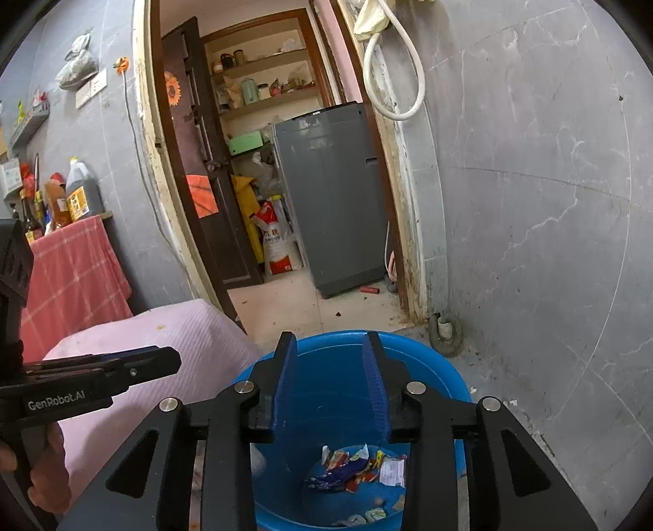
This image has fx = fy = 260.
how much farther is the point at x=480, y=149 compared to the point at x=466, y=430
16 inches
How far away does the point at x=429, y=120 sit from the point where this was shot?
25 inches
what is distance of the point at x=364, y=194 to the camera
43 inches
